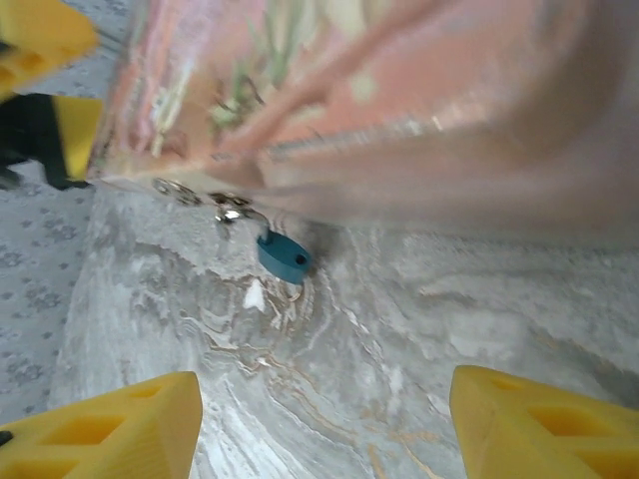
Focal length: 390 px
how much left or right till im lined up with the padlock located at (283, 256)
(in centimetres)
About 1.7 cm to the left.
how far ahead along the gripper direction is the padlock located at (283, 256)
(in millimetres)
81 mm.
